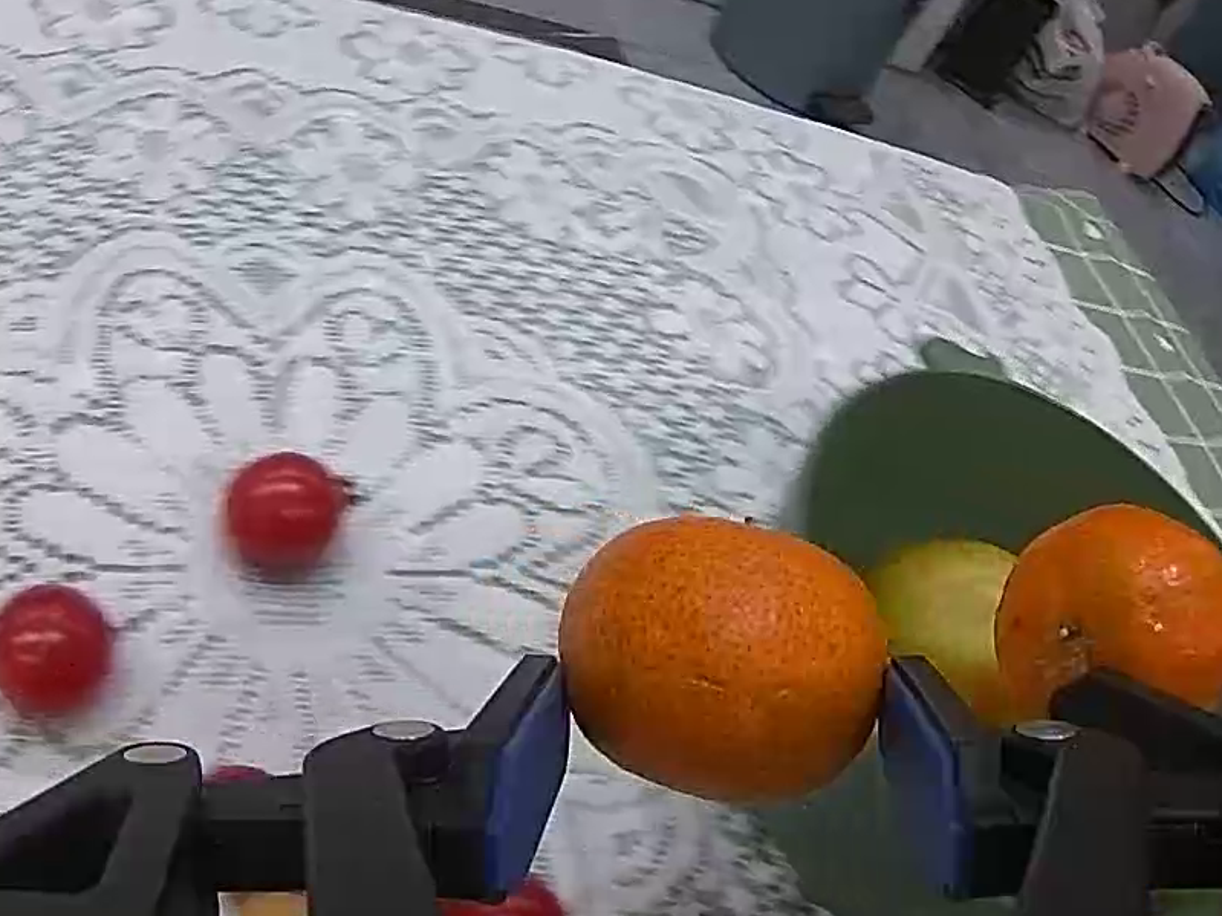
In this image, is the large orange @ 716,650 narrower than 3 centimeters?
no
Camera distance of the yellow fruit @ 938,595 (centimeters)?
31.9 centimeters
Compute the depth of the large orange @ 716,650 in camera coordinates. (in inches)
5.3 inches
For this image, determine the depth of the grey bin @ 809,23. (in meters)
1.516 meters
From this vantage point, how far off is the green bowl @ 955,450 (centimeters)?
35.7 centimeters
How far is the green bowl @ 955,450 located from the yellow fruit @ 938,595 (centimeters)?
5.7 centimeters
